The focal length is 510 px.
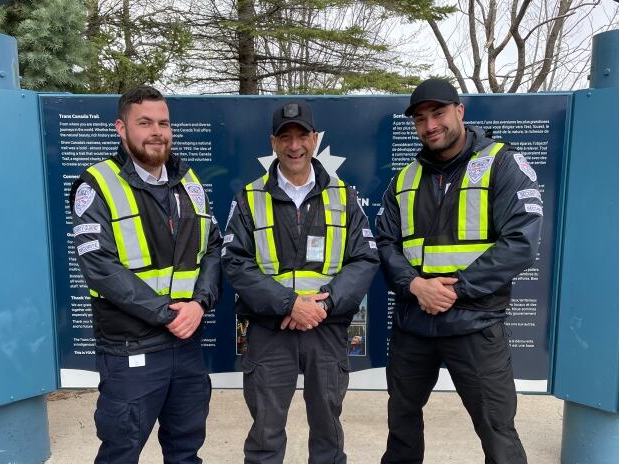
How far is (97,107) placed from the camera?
3.25m

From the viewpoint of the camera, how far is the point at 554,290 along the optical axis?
3.26m

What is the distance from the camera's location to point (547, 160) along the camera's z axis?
3216 millimetres

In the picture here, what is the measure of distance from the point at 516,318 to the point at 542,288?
26 cm

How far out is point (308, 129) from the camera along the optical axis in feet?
8.38

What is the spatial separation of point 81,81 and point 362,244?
237 inches

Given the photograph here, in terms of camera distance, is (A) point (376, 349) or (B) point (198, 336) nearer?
(B) point (198, 336)

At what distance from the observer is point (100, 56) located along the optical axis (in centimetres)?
834

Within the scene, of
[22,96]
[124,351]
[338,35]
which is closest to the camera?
[124,351]

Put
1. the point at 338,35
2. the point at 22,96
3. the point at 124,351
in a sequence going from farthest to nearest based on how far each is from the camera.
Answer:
the point at 338,35 → the point at 22,96 → the point at 124,351

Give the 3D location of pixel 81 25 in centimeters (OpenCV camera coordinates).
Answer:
(-308, -279, 683)

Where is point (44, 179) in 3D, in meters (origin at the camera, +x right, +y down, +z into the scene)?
(-1.68, -0.33, 3.20)

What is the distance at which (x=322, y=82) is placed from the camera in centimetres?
1121

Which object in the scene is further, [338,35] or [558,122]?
[338,35]

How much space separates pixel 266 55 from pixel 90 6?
3.63m

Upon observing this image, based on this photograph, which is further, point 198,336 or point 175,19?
point 175,19

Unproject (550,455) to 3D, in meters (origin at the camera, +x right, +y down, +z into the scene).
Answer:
(1.66, 1.54, 3.53)

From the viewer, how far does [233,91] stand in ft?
37.9

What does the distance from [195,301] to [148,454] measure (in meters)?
1.63

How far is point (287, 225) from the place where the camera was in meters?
2.58

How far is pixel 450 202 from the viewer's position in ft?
8.37

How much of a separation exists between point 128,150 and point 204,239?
0.58 metres

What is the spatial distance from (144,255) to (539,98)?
252cm
